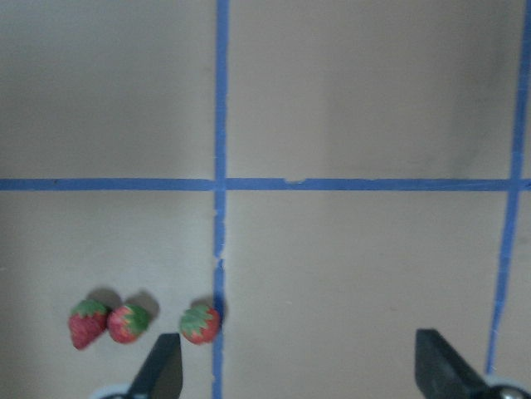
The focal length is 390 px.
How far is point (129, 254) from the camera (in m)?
0.327
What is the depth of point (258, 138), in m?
0.313
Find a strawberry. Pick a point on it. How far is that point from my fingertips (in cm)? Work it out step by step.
Where the fingertips would meet: pixel (296, 339), depth: about 16.0 cm
Strawberry: pixel (87, 322), depth: about 30.7 cm
Forward = object depth - fingertip depth = 30.7 - 16.0 = 14.7 cm
Right of the fingertips: about -15.5 cm
Down from the fingertips: about 3.9 cm
Total distance = sqrt(forward^2 + right^2 + down^2) = sqrt(14.7^2 + (-15.5)^2 + 3.9^2) = 21.7 cm
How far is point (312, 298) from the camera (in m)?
0.333
